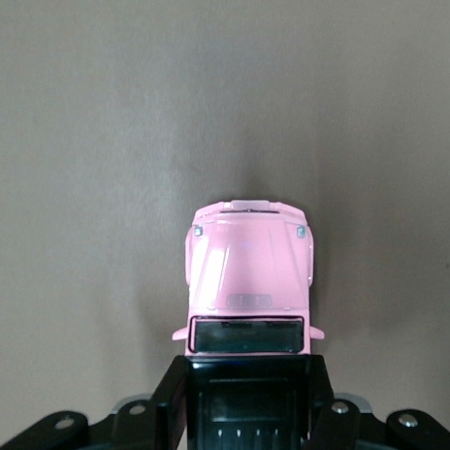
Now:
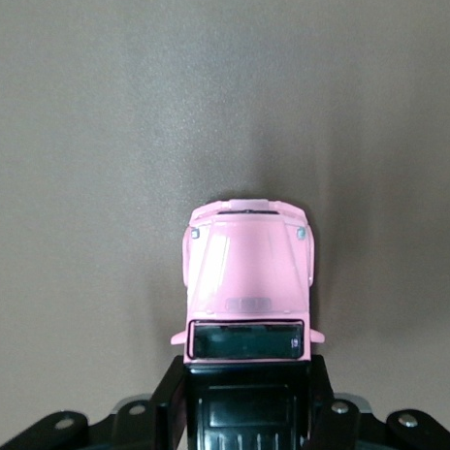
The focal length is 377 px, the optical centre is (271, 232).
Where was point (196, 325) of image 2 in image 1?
moved
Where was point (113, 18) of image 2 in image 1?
out of view
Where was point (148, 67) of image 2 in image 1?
out of view
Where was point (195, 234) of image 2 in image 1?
moved
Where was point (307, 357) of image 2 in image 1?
moved
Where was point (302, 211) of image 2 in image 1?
moved
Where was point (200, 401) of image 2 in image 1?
moved
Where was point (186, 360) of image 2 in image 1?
moved
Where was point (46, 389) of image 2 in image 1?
out of view
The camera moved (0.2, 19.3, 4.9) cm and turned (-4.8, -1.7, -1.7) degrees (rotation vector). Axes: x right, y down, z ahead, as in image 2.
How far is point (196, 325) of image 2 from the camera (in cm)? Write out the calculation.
In image 1: it moved, so can't triangulate
Depth by eye ≈ 13.6 cm
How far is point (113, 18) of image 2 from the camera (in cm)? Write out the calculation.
In image 1: out of view, so can't triangulate
Depth by eye ≈ 14.6 cm
